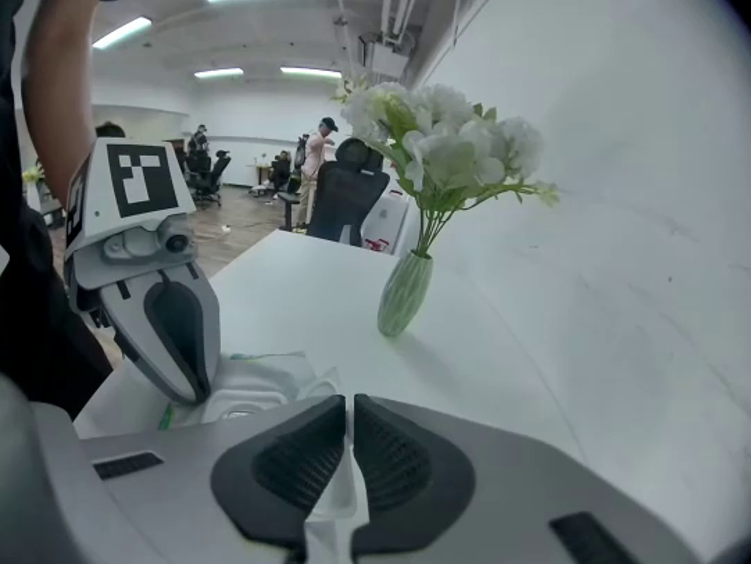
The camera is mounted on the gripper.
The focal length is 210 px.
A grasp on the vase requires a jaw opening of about 5.4 centimetres.
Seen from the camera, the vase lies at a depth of 27.0 centimetres.
